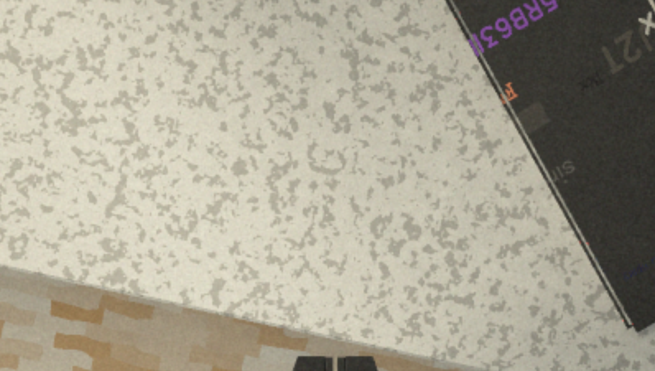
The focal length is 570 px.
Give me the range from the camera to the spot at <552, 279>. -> ~27.3 cm
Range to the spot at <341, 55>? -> ~27.5 cm
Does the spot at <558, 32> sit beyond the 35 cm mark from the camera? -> No
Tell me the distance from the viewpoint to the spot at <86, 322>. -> ~93.1 cm
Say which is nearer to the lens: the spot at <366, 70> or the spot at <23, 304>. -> The spot at <366, 70>
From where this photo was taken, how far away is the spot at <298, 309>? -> ~27.1 cm
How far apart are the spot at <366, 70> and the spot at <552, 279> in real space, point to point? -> ~13.5 cm
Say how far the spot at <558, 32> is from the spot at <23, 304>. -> ~93.5 cm
